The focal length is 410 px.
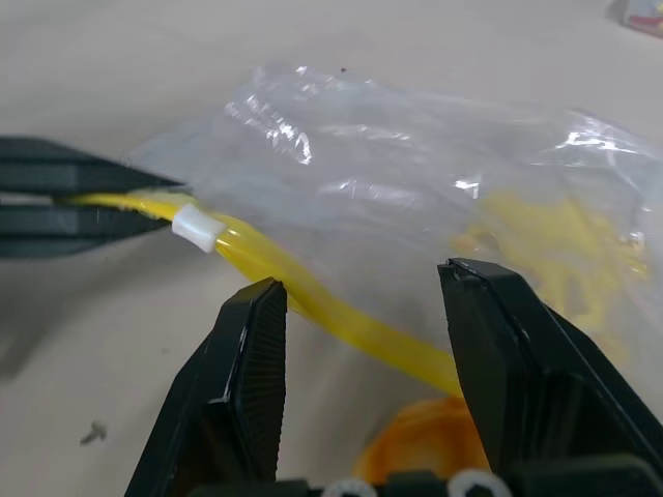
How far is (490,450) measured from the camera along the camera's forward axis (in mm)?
72

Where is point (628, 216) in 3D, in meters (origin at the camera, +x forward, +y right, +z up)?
(0.172, 0.127, 0.012)

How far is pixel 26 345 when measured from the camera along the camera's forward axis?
5.76 inches

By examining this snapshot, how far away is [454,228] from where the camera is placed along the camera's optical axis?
0.572 feet

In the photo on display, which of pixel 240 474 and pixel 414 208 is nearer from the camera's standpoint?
pixel 240 474

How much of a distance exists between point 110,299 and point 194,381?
0.107 m

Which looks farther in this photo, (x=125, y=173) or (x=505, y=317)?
(x=125, y=173)

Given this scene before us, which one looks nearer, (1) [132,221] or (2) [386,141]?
(1) [132,221]

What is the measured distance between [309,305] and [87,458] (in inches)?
3.36

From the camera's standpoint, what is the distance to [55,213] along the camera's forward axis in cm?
12.4

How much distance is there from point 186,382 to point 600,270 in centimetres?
16.0

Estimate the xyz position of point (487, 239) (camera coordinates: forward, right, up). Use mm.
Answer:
(171, 66, 3)

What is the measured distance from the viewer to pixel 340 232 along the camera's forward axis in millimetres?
172

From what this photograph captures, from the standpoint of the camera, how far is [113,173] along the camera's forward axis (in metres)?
0.129

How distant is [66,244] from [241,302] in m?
0.080

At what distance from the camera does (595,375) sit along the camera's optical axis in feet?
0.203

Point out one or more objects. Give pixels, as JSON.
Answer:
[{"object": "clear plastic bag", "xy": [414, 197]}]

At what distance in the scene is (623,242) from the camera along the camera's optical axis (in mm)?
165
